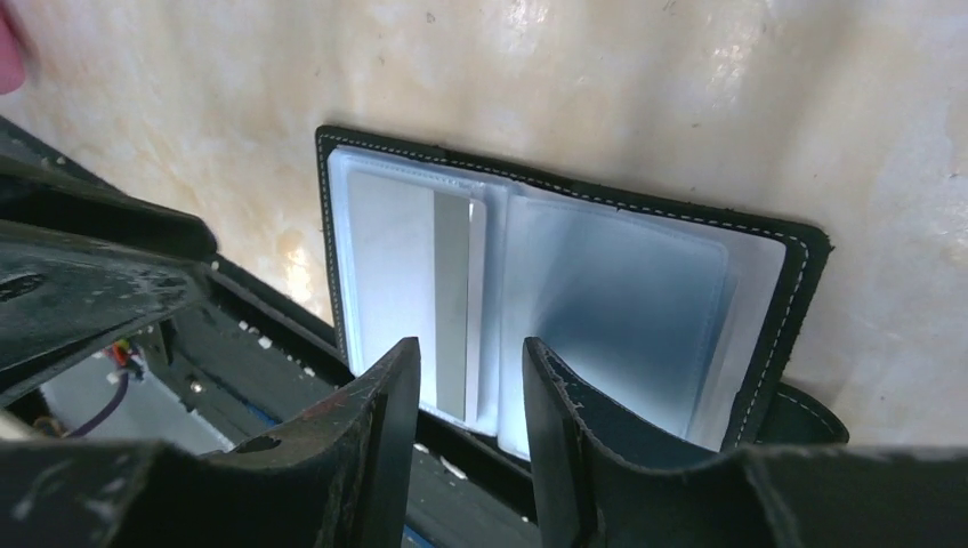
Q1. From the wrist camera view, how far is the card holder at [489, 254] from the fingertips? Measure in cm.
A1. 2.8cm away.

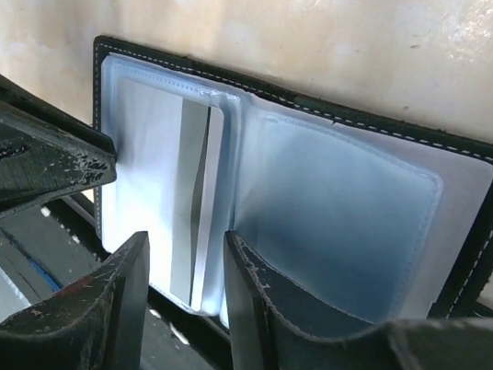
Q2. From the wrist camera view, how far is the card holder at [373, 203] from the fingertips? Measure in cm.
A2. 6.9cm away.

